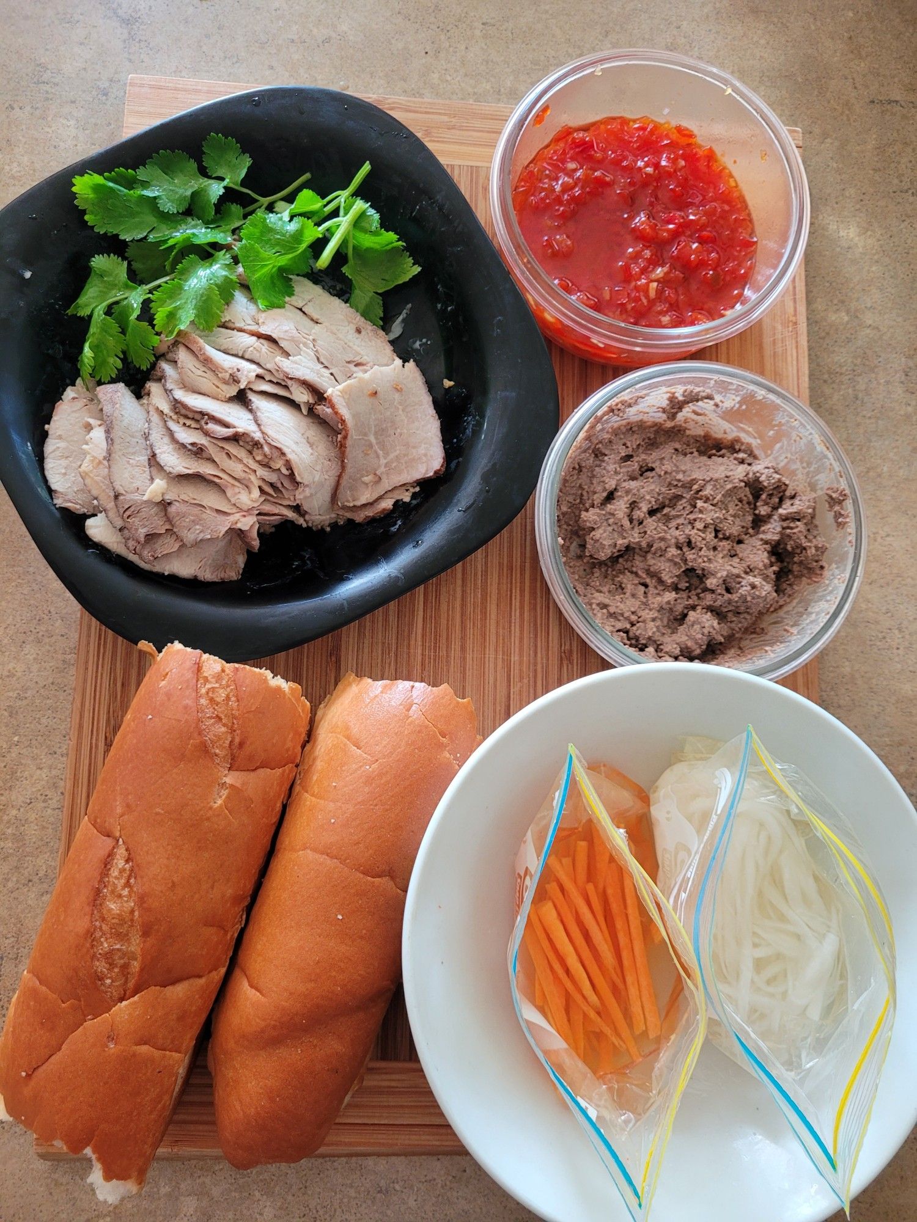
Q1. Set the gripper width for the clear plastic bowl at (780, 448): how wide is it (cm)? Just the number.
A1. 12

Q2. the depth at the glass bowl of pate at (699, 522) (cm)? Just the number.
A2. 40

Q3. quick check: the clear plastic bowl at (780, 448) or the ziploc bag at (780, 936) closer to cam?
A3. ziploc bag

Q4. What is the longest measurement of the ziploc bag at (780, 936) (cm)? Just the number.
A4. 15

